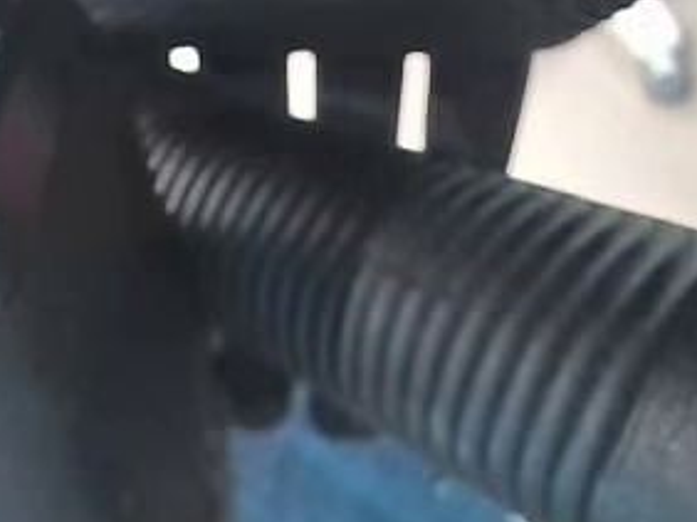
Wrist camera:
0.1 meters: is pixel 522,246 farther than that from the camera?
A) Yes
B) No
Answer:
B)
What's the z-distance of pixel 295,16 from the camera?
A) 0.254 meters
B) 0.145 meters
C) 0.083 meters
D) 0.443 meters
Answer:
C)
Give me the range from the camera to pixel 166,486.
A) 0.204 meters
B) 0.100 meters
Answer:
B)
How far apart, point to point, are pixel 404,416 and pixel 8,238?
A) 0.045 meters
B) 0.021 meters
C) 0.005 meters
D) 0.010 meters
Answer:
A)
